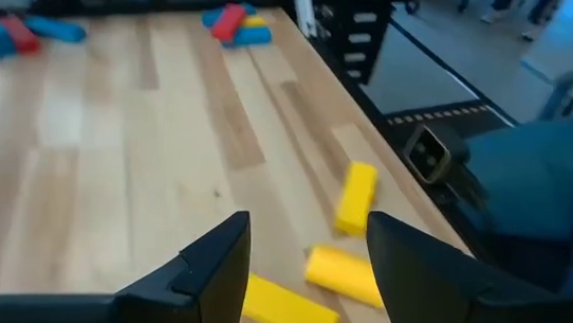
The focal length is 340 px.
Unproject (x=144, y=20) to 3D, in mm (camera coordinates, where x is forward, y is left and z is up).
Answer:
(530, 221, 219)

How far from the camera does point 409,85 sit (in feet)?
6.387

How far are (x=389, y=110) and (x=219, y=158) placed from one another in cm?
154.6

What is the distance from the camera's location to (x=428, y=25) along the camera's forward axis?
8.379 ft

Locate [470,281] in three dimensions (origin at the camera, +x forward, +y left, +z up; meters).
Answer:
(0.064, -0.035, -0.022)

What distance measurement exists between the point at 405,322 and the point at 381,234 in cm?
2.2

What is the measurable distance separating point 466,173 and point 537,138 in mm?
521

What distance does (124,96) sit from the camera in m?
0.396

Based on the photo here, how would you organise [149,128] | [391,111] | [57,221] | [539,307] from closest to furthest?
[539,307], [57,221], [149,128], [391,111]

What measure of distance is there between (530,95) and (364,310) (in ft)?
7.444

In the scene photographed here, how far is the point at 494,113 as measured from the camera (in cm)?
184.1

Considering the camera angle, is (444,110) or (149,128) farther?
(444,110)

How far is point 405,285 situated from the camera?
0.260ft

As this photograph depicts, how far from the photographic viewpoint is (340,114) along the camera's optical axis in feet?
1.360

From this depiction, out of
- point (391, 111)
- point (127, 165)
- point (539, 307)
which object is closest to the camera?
point (539, 307)

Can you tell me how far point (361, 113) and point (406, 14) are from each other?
8.555 ft

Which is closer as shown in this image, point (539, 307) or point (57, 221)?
point (539, 307)

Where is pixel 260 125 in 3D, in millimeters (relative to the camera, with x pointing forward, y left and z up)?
(385, 29, 40)

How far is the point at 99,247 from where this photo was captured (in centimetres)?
26.1

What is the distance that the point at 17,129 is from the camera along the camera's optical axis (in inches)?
13.37

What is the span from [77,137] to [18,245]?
0.125 metres

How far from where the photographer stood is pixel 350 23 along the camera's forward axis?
0.674m

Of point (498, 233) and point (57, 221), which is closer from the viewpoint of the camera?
point (57, 221)
